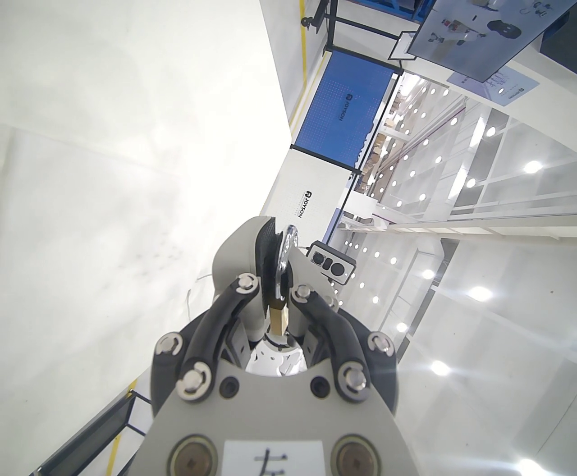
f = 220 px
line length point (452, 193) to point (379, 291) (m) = 3.14
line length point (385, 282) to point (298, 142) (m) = 4.79
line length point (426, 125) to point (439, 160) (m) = 1.47
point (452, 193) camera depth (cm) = 491
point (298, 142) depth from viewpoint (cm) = 318
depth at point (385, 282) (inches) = 239
